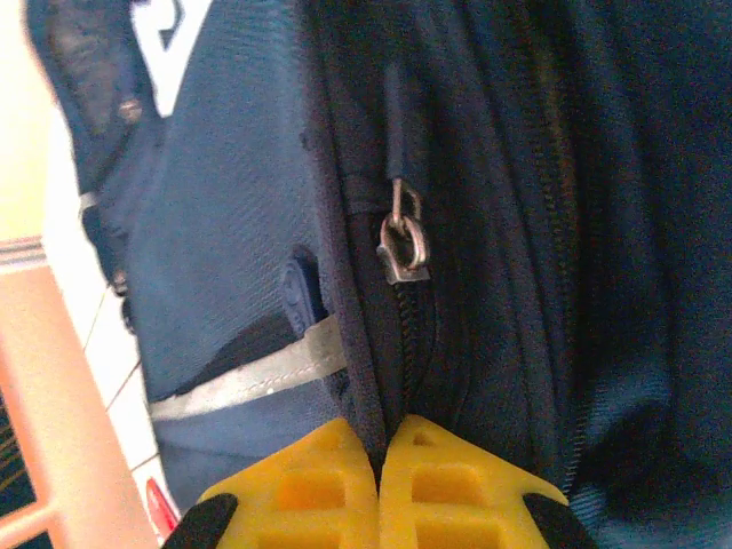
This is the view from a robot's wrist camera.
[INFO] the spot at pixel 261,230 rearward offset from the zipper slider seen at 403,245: 1.7 in.
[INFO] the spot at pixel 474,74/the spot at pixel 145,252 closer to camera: The spot at pixel 474,74.
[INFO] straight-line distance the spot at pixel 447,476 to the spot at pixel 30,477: 32.5 in.
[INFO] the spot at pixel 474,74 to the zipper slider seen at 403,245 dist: 1.3 in.
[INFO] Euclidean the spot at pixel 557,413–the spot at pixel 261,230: 3.3 in.
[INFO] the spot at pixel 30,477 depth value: 26.1 in.
